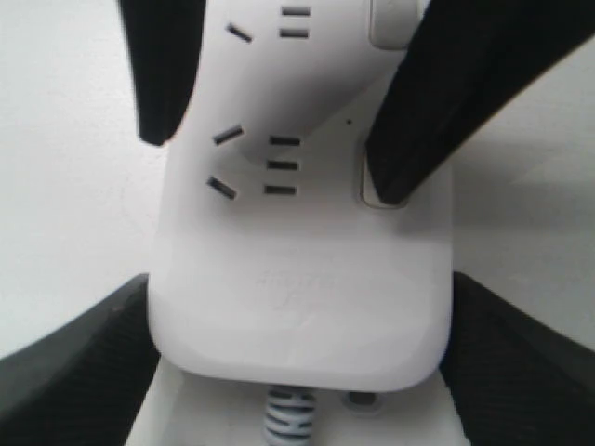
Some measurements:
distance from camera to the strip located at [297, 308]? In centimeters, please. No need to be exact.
10 cm

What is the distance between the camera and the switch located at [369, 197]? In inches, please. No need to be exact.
4 in

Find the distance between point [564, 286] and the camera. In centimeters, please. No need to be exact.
13 cm

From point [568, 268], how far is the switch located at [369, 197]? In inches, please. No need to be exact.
3 in

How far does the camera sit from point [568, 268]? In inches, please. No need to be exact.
5 in

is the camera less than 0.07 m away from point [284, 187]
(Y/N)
N

